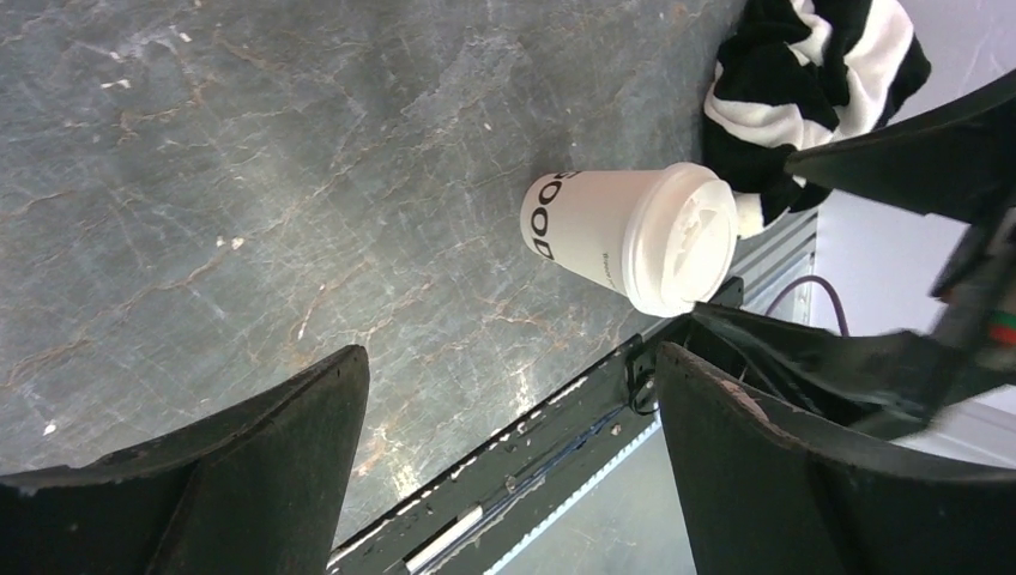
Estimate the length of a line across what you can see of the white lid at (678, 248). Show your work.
Actual size ≈ 8.8 cm
Opposite edges: (663, 317), (697, 166)
Size in the image = √((697 − 663)² + (317 − 166)²) = 155 px
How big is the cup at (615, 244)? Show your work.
Actual size ≈ 13.0 cm
Opposite edges: (533, 251), (736, 235)
Size in the image = √((736 − 533)² + (251 − 235)²) = 204 px
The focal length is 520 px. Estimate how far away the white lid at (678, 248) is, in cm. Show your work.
Depth = focal length × actual size ÷ size in the image = 520 × 8.8 ÷ 155 = 29.5 cm
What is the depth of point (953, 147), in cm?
19.6
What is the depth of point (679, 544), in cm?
67.5
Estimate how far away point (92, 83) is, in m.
0.205
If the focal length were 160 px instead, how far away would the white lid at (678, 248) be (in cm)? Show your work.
Depth = focal length × actual size ÷ size in the image = 160 × 8.8 ÷ 155 = 9.1 cm
